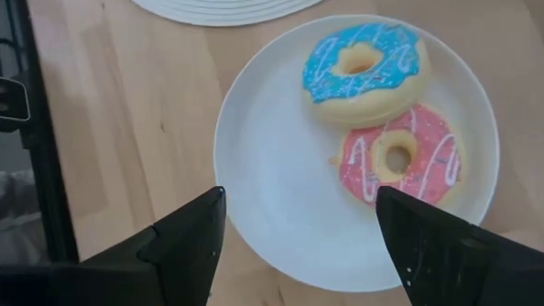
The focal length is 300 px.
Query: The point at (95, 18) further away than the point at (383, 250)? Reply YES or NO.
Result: YES.
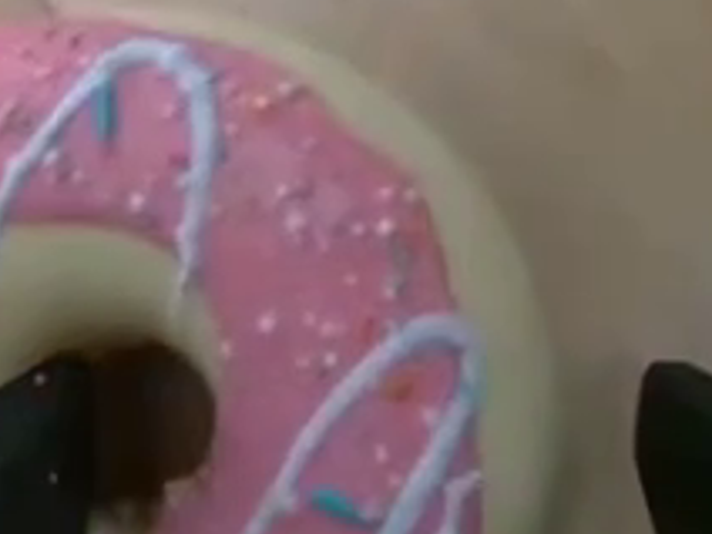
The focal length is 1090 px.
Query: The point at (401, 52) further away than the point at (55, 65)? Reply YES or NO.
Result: YES.
